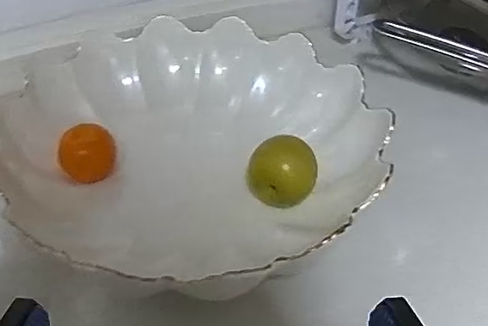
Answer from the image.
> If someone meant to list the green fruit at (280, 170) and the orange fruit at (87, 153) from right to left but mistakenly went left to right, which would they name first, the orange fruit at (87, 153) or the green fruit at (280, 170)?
the orange fruit
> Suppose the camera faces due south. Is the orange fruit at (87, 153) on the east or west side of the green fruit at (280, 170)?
east
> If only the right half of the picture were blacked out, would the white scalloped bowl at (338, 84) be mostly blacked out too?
yes
